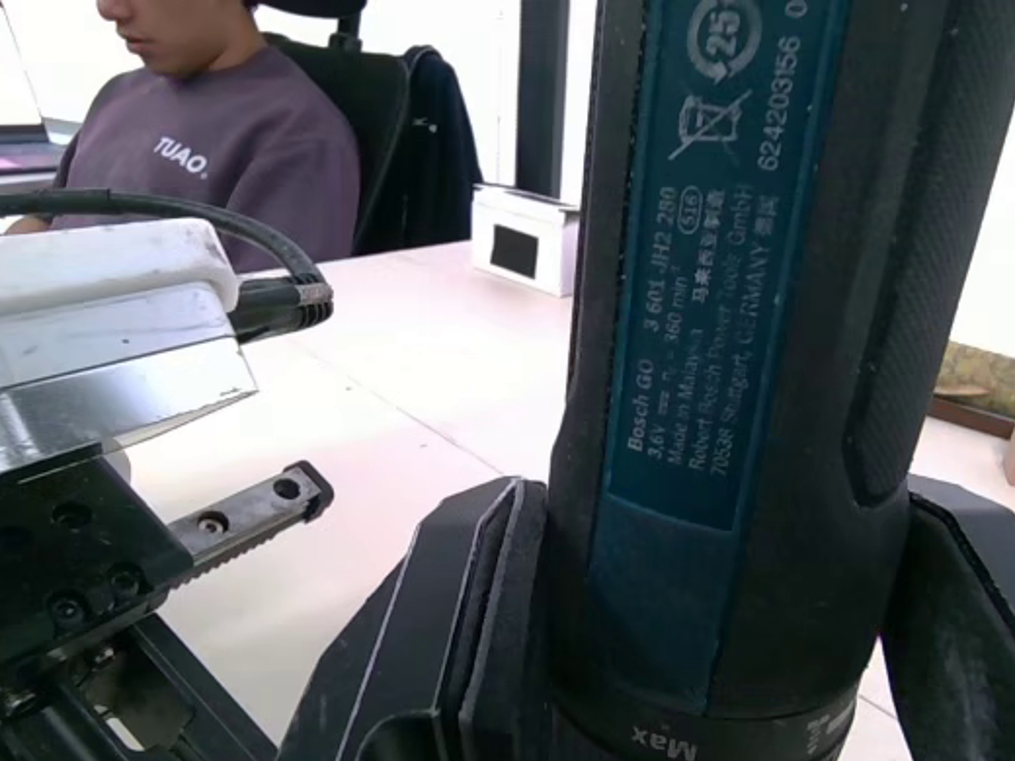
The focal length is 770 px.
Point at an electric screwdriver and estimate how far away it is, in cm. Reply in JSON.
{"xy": [793, 155], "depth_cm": 5.7}
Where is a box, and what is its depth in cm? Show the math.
Position in the image: (526, 235)
Edges: (514, 279), (535, 196)
Size in pixels = √((535 − 514)² + (279 − 196)²) = 86 px
True size ≈ 7.0 cm
Depth = focal length × true size / size in pixels = 770 × 7.0 / 86 = 62.7 cm
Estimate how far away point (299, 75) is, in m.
0.863
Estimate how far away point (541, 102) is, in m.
0.879
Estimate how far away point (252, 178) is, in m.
0.827
